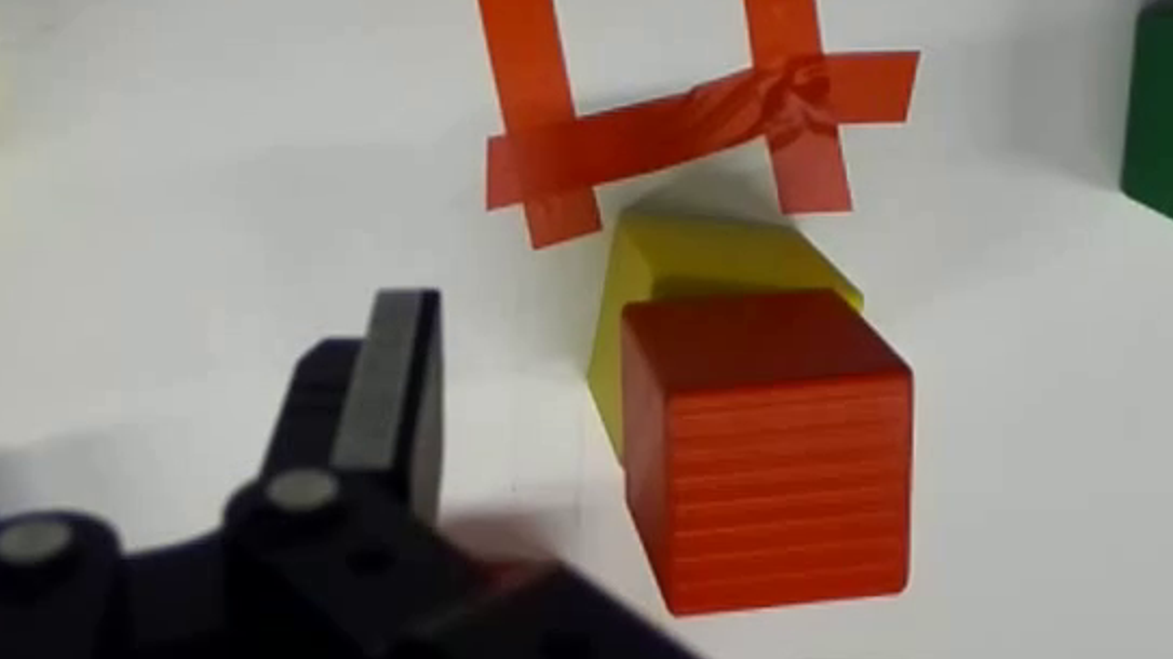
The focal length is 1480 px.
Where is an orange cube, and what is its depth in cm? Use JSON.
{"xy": [767, 387], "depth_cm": 28.0}
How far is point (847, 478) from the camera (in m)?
0.29
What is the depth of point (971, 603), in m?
0.42
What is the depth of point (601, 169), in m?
0.37
